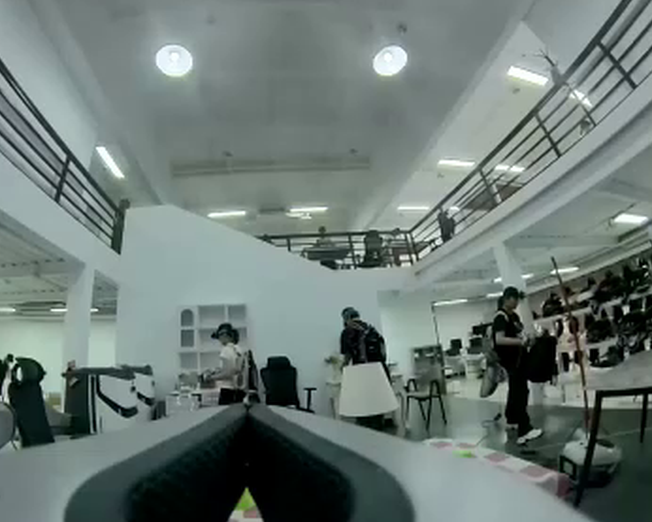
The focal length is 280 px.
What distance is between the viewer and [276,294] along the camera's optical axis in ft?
13.39

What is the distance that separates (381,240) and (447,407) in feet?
12.35

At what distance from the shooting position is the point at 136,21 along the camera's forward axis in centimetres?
279.5

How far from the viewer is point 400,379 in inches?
149.49

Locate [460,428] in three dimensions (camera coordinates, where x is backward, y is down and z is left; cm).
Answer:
(-342.4, 212.8, -185.1)

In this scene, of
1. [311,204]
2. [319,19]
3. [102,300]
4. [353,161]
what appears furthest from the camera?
[311,204]

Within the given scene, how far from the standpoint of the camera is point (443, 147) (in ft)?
22.27

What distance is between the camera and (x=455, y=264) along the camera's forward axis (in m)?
5.23

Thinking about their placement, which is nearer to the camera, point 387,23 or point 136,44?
point 136,44

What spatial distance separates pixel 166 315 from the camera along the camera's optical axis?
3536 mm

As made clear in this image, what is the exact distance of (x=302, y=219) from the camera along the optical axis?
30.476 ft

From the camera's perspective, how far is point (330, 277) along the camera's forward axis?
4.46 m

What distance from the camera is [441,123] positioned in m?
5.21

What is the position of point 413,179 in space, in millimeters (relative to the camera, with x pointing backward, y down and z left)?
(-7903, -2201, -2452)

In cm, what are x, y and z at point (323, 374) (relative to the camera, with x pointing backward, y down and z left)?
(-391.9, 159.2, -0.3)

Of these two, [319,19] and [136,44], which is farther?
[319,19]

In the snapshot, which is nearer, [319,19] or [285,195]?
[319,19]

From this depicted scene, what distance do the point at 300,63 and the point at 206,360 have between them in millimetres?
5087

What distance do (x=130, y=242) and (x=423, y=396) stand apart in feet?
15.98

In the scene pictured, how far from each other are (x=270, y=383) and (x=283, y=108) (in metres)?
5.08

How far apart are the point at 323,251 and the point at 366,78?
3.59 m

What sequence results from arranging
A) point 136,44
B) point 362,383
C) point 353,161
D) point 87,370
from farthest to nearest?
point 353,161 > point 136,44 > point 87,370 > point 362,383

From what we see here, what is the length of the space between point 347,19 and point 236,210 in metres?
6.07
